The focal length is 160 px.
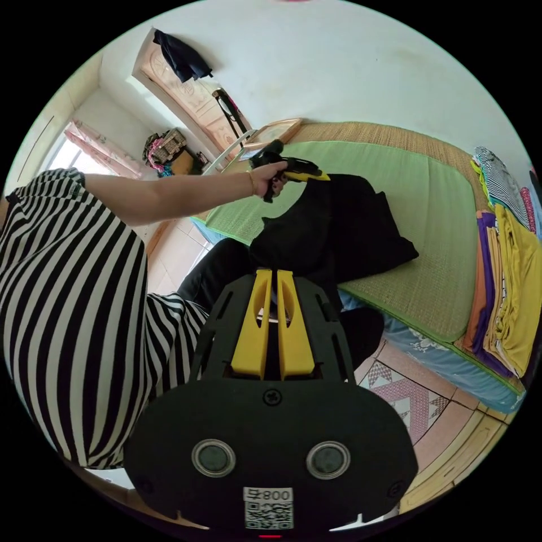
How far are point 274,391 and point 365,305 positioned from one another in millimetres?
424

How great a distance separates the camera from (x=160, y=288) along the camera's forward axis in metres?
2.220

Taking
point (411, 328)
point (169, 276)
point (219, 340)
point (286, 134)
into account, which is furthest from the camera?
point (169, 276)

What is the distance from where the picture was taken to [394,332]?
0.368 metres

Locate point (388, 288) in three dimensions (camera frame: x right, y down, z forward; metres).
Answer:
(0.300, 0.031, 0.353)

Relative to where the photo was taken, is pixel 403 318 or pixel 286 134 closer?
pixel 403 318

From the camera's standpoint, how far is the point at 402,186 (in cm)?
41.4

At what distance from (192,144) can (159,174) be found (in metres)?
0.957

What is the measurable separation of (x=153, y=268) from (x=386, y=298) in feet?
11.423

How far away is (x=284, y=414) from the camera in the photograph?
0.040m

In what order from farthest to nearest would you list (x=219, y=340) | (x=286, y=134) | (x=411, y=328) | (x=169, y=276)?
1. (x=169, y=276)
2. (x=286, y=134)
3. (x=411, y=328)
4. (x=219, y=340)

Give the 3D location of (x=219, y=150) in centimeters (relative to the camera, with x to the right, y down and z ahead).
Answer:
(-82.6, -190.8, 188.1)

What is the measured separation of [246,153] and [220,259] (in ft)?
3.163

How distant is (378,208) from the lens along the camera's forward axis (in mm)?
431

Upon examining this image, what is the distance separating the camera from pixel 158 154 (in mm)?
1489

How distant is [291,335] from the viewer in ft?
0.238

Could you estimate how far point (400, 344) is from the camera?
389 mm

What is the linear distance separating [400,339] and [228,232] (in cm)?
79.8

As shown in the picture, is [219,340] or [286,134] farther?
[286,134]

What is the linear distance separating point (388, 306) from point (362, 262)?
0.452 feet

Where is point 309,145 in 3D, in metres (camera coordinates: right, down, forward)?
(0.202, -0.760, 0.725)

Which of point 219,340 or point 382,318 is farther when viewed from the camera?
point 382,318

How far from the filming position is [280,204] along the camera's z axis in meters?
0.632
